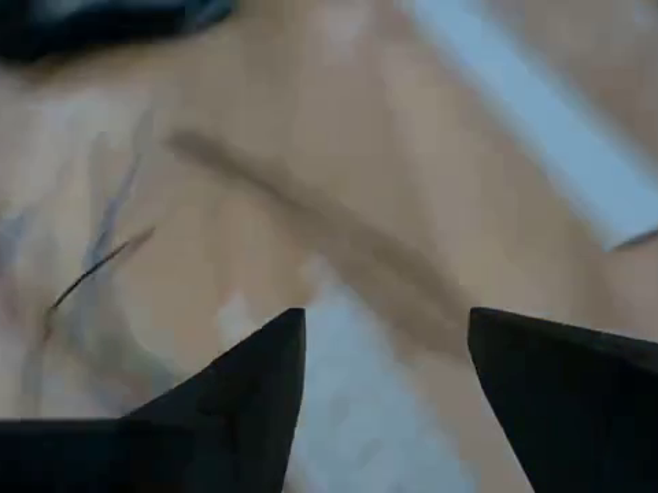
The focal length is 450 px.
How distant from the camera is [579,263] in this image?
0.795 feet

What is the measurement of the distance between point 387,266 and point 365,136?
114 millimetres

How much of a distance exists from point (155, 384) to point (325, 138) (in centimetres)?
20.1

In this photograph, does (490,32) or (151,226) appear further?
(490,32)

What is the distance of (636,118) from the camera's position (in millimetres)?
297

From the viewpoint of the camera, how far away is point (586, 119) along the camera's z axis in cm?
30.0

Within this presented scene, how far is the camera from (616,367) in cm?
5.9

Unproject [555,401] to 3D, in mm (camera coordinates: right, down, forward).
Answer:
(38, 26, 71)

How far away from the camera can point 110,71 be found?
1.406 ft

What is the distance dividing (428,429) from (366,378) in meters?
0.04

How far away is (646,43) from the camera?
33.7 cm

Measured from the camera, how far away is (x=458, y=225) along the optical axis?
27.1 cm

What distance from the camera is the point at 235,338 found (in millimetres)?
251

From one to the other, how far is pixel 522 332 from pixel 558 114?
0.28 metres

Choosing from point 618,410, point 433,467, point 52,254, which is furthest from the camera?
point 52,254

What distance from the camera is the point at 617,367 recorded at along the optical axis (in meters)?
0.06

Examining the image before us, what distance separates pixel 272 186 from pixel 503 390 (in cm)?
24.9

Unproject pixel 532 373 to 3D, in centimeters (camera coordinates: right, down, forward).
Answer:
(3.6, 2.3, 7.7)

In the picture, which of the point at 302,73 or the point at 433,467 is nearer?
the point at 433,467

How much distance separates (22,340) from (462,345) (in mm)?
258

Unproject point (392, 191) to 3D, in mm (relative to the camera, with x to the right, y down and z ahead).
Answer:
(43, -37, 295)

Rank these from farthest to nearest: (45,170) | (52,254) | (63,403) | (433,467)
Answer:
1. (45,170)
2. (52,254)
3. (63,403)
4. (433,467)
